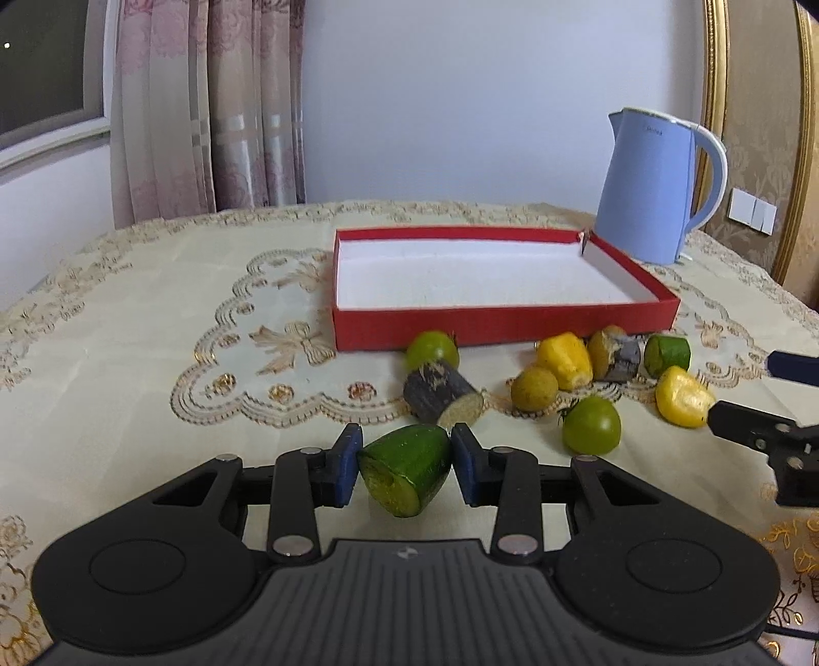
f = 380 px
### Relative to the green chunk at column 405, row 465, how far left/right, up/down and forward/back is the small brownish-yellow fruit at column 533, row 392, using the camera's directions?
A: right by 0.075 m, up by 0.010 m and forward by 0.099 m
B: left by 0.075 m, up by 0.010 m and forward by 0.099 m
A

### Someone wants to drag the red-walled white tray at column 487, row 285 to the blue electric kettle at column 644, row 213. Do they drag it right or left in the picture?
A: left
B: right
B

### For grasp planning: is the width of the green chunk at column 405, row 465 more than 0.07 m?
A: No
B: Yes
A

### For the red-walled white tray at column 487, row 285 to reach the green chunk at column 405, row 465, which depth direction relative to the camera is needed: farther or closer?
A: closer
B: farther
A

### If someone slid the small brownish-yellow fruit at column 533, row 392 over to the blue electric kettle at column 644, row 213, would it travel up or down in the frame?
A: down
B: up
B

